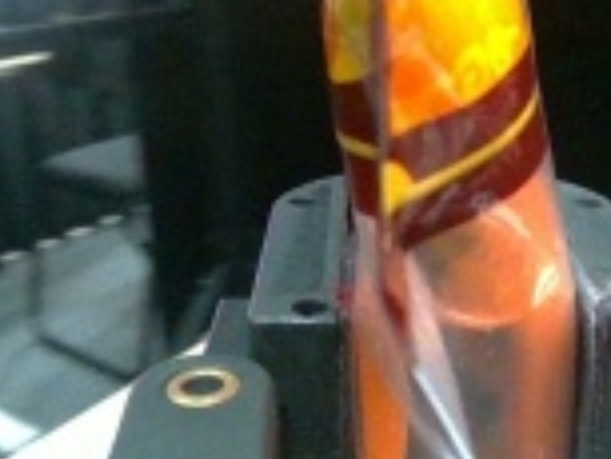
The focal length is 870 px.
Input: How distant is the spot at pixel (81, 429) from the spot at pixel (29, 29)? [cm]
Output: About 88.1cm
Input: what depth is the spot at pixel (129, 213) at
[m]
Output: About 2.875m
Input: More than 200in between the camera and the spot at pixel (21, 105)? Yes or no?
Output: No
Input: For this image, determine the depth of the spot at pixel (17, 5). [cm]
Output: About 227.1cm
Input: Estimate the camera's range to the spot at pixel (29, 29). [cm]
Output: About 132.2cm
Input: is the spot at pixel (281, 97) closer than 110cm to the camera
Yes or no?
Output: No
